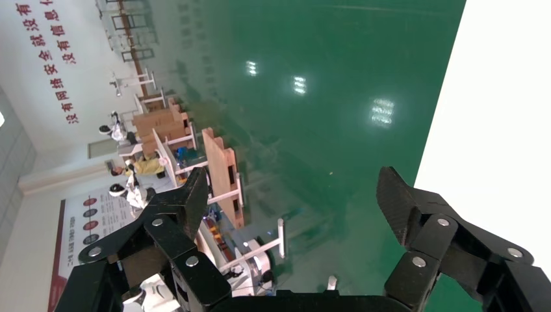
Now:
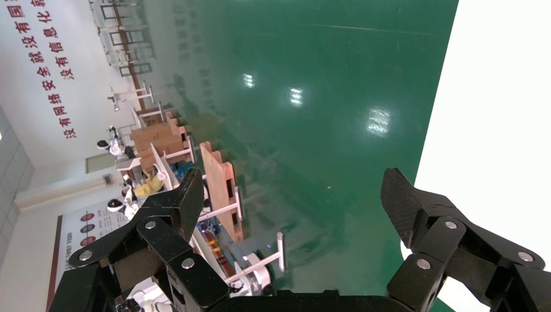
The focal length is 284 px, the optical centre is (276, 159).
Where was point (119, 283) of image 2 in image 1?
on the gripper
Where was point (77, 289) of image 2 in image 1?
on the gripper
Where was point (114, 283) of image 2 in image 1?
on the gripper
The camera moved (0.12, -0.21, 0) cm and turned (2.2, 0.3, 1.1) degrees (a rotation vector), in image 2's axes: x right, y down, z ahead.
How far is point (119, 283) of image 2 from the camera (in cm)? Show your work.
In image 1: it moves with the camera, so can't triangulate
Depth by eye ≈ 9.9 cm
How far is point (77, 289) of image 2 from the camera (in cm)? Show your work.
In image 1: it moves with the camera, so can't triangulate
Depth by eye ≈ 7.9 cm
